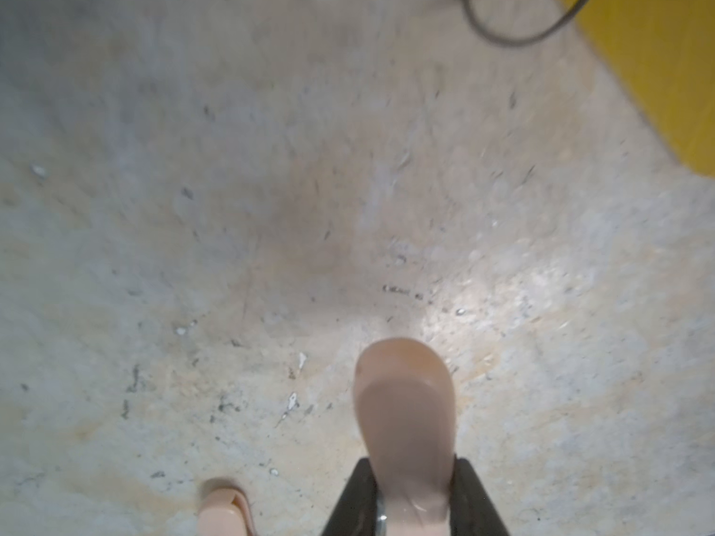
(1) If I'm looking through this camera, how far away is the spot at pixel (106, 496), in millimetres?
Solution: 171 millimetres
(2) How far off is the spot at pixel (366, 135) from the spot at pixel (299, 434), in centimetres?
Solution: 12.6 centimetres
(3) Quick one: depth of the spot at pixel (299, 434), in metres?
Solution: 0.151 metres
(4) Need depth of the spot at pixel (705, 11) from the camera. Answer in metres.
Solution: 0.060 metres
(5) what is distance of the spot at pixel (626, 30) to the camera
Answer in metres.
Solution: 0.080 metres
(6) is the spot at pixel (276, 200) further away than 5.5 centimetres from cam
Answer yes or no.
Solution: yes
